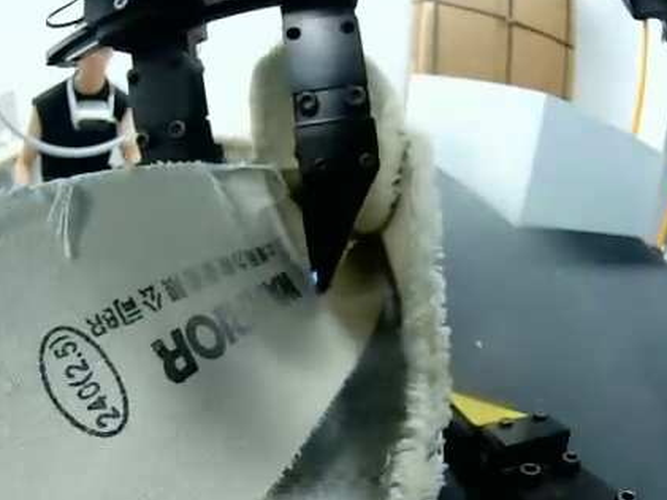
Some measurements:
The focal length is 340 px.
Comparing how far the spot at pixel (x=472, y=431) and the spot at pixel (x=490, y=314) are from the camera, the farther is the spot at pixel (x=490, y=314).
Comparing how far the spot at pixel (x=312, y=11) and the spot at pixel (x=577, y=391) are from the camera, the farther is the spot at pixel (x=577, y=391).
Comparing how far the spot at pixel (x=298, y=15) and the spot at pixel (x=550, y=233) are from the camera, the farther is the spot at pixel (x=550, y=233).
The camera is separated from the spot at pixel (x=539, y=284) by 22.3 centimeters.
